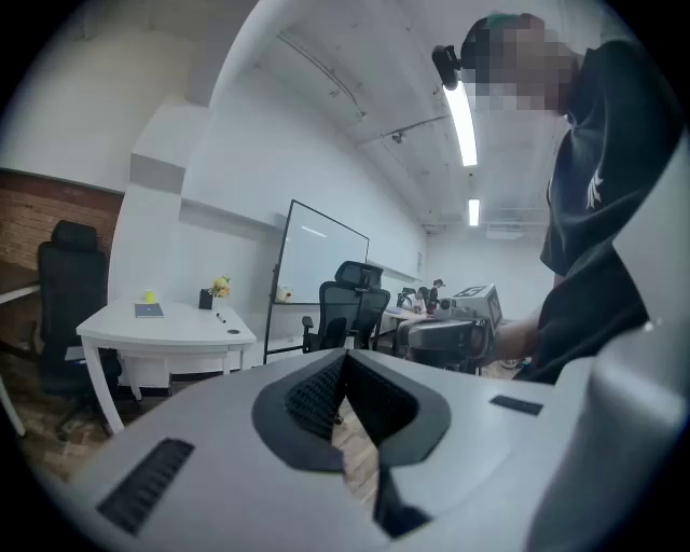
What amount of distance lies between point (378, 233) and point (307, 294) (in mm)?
1831

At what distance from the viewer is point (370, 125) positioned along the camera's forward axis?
1.707m

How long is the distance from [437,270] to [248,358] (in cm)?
548.7

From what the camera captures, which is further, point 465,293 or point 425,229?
point 425,229

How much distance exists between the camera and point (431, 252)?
5.070 m

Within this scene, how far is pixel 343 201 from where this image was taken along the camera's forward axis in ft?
6.646

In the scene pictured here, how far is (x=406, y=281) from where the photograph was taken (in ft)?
13.957

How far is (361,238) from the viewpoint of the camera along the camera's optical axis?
209.3cm

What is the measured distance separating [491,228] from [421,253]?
87.47 inches

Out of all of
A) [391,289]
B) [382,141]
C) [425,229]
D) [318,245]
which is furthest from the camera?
[425,229]

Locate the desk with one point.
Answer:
[162, 322]

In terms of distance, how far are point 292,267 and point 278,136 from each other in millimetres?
1314

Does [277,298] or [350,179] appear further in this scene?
[350,179]

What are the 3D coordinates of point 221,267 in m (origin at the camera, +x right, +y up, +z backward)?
(-1.028, 0.034, -1.167)

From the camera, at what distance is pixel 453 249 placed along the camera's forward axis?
460.6cm

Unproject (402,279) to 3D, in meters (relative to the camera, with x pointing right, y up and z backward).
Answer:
(1.495, -0.200, -4.022)

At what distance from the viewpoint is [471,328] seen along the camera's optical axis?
0.181 metres

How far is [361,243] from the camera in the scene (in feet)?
6.888
